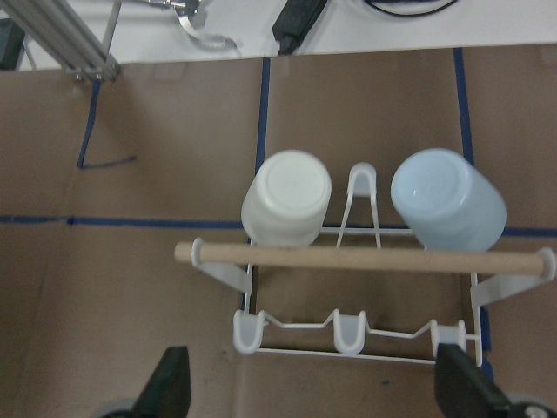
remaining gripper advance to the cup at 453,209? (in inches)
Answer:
5.0 inches
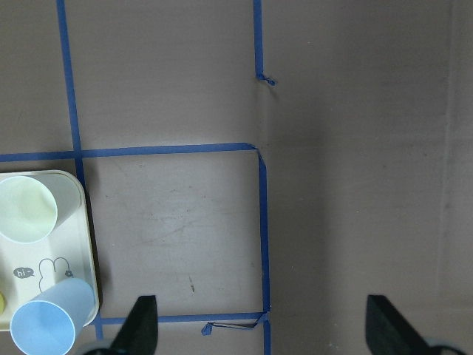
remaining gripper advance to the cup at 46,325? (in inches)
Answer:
10.4 inches
